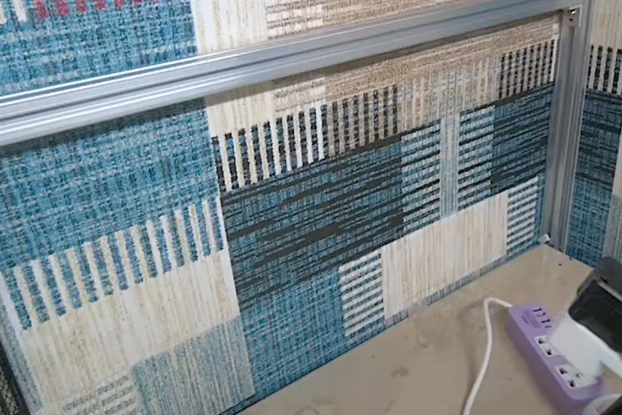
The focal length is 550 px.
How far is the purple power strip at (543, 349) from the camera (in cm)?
69.0
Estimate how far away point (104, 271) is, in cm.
51.1
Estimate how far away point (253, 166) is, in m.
0.577
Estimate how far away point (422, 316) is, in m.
0.779
